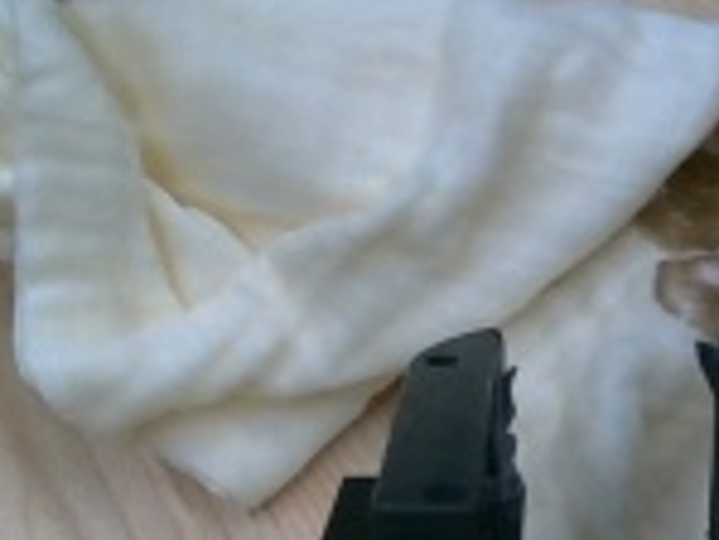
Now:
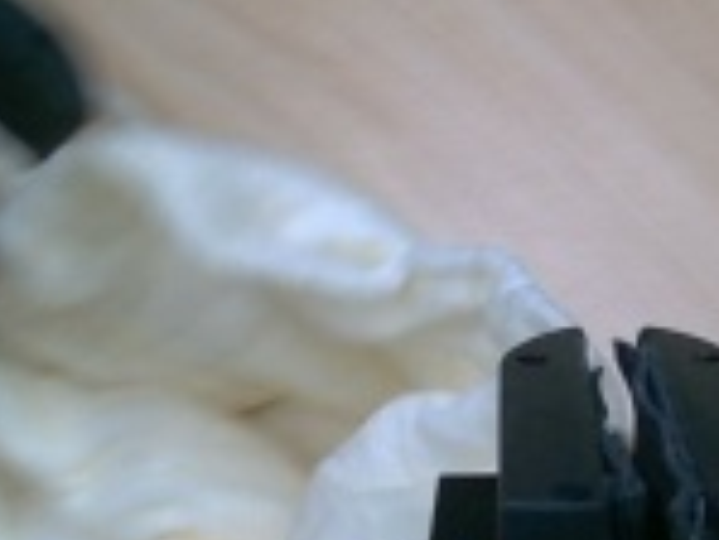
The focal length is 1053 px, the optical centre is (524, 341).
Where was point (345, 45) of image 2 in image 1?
out of view
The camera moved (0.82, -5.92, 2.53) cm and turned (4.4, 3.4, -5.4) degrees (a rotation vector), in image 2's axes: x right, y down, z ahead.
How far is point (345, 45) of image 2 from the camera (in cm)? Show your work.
In image 1: out of view, so can't triangulate
Depth by eye ≈ 23.7 cm
